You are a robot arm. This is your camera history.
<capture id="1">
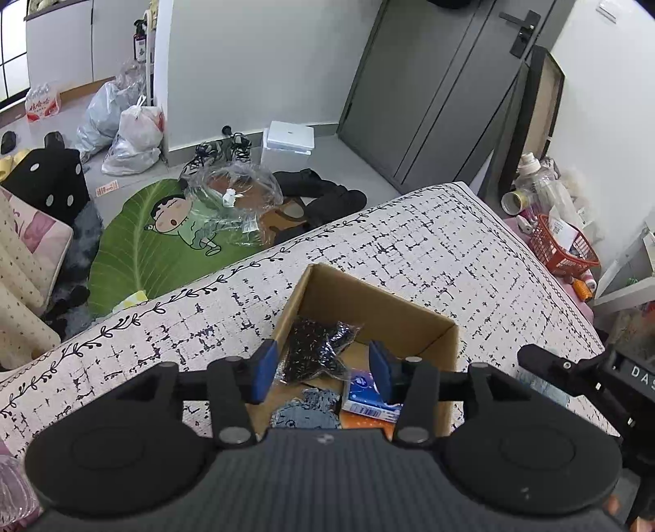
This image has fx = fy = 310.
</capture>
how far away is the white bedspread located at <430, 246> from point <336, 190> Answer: ~76.6 cm
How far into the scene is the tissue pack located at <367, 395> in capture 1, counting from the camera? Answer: ~25.9 cm
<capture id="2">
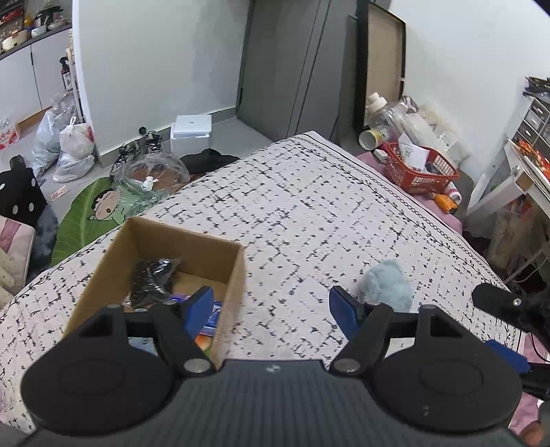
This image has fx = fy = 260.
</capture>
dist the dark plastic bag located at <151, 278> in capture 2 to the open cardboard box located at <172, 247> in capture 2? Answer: ~4.8 cm
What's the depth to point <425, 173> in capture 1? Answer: ~125.0 cm
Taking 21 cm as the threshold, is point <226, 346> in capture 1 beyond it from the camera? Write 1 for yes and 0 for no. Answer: 1
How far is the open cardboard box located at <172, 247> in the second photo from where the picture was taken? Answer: ~30.8 cm
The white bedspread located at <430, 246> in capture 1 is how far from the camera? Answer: ~46.1 cm
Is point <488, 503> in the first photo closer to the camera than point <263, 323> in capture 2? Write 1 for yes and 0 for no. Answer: 1
